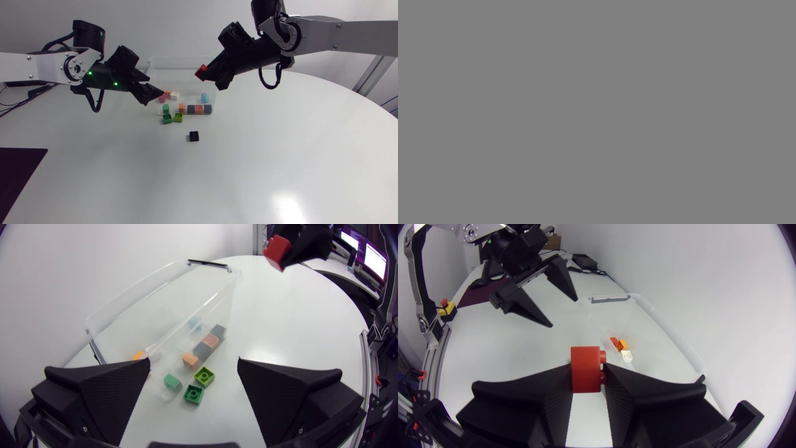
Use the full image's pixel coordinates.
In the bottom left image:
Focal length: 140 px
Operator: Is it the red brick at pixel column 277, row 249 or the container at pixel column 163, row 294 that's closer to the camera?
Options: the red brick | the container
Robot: the red brick
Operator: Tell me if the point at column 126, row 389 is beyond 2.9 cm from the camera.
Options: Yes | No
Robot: Yes
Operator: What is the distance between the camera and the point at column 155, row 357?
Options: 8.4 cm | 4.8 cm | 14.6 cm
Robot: 14.6 cm
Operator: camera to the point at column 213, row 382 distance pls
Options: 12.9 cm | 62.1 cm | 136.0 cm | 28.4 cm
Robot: 28.4 cm
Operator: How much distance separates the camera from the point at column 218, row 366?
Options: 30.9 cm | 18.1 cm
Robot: 30.9 cm
